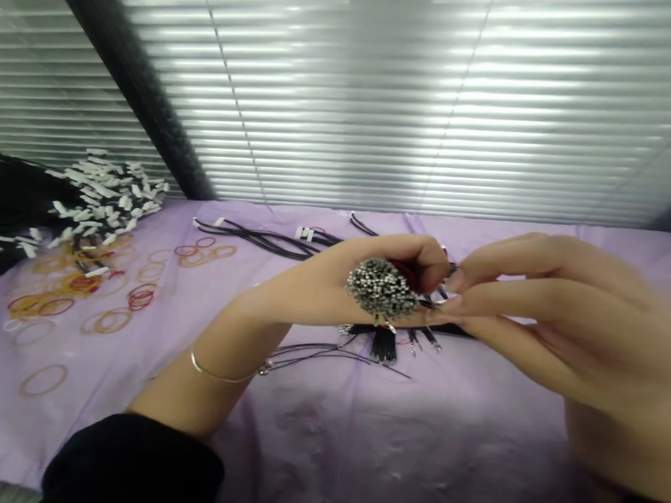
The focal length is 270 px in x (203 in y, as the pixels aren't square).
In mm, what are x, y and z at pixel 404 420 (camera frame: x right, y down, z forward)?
(73, 237, 273)

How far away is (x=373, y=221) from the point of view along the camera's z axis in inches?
22.56

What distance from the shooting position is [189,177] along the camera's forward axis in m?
0.62

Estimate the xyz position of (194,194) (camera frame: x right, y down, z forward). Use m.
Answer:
(-0.335, -0.181, 0.652)

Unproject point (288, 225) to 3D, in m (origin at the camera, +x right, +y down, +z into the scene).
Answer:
(-0.094, -0.070, 0.547)

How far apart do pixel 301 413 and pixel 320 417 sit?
0.02 metres

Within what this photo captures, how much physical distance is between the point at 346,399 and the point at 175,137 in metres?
0.68

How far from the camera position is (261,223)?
1.802ft

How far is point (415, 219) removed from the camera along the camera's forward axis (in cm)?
56.2

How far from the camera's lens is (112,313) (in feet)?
1.28

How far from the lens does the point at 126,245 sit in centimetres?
51.8

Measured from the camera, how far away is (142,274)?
1.491ft

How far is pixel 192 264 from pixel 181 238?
0.318 ft

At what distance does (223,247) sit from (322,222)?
8.14 inches

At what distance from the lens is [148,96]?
483 millimetres

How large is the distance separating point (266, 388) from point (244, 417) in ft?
0.13

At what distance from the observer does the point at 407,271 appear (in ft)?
0.48
